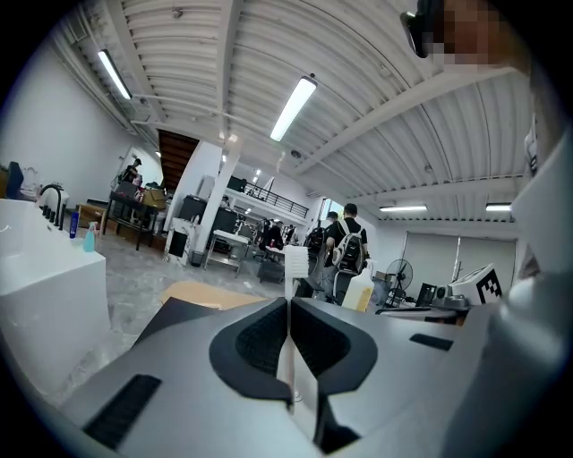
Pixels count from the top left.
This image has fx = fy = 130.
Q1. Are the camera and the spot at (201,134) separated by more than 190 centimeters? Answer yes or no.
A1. yes

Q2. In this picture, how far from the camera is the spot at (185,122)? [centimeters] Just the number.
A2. 212.9

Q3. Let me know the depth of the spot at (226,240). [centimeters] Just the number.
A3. 268.5

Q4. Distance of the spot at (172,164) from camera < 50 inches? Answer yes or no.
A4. no

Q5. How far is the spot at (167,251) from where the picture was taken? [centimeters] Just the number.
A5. 191.2

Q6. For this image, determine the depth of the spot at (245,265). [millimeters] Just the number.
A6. 3309

